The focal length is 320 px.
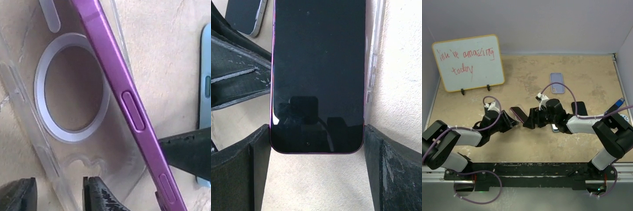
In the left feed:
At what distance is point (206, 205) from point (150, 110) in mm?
166

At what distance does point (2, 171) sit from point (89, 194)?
44 mm

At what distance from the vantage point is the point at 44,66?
14.9 centimetres

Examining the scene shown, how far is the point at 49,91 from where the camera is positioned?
153 millimetres

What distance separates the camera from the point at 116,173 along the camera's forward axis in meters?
0.204

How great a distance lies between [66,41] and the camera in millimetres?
160

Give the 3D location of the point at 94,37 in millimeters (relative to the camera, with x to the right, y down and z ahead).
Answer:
(-4, -22, 108)

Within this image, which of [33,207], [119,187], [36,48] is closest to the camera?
[33,207]

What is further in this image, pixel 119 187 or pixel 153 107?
pixel 153 107

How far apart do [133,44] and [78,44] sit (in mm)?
51

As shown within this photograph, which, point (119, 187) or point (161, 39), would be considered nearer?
point (119, 187)

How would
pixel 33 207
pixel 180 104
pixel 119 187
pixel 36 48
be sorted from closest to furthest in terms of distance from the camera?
pixel 33 207
pixel 36 48
pixel 119 187
pixel 180 104

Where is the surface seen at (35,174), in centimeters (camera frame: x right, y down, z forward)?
(-3.4, 3.3, 15.0)

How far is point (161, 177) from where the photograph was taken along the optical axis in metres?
0.130

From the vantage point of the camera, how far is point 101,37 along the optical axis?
0.108m

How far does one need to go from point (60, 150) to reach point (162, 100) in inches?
4.14

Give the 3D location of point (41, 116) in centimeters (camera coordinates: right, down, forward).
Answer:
(-3.0, 0.5, 15.1)

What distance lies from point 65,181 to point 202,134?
95 millimetres

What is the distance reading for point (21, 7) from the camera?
13.7 centimetres

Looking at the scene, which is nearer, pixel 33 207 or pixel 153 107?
pixel 33 207

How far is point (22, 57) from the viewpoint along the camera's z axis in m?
0.140

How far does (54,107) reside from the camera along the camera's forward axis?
0.516ft

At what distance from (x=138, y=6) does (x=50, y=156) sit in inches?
4.38
